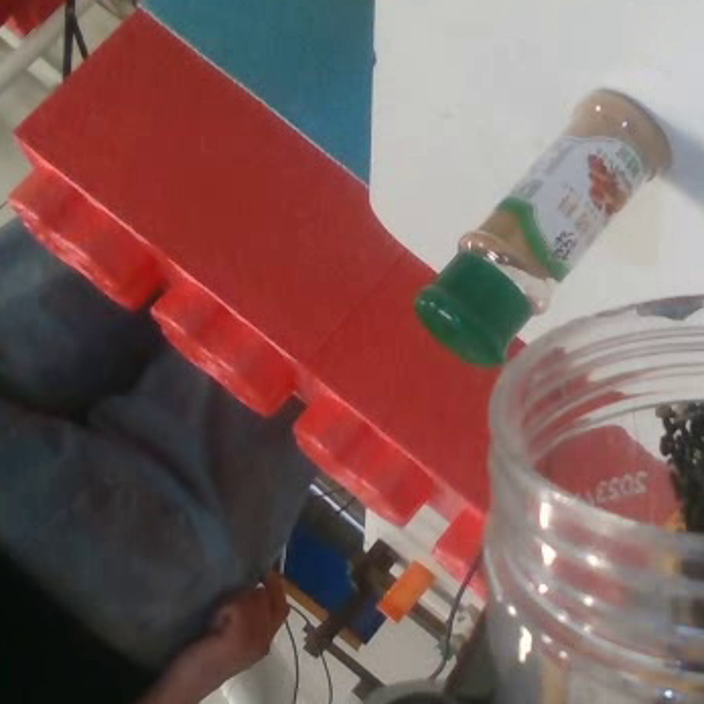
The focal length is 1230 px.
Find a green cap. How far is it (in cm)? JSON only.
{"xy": [471, 307], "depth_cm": 39.7}
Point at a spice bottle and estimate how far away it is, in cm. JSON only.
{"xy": [508, 266], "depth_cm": 40.2}
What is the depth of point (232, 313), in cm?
95.4
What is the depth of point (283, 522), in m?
1.17
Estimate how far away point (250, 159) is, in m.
0.97
